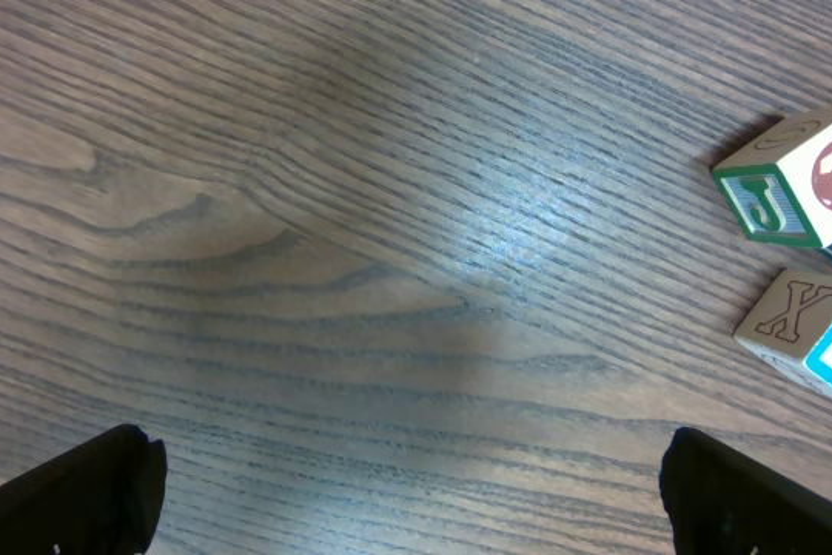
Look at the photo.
The along-axis distance from the fingertips to the cube seen at 801,182 works out to 6 cm.
Seen from the wrist camera, the cube seen at 801,182 sits off the gripper axis vertically, at 4 cm up.
To bring the tool in line with the cube seen at 801,182, nudge it right.
